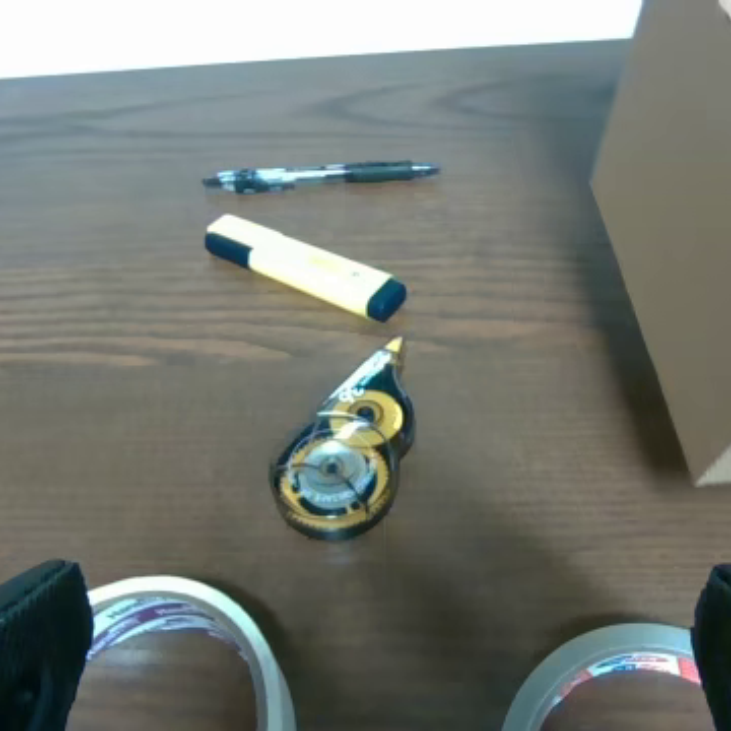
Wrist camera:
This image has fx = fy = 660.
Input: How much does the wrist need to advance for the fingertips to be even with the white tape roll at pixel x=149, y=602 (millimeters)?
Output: 83
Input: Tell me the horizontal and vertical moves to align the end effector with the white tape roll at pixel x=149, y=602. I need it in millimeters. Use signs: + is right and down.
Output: [-75, 87]
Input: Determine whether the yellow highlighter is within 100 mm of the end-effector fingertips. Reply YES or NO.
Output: NO.
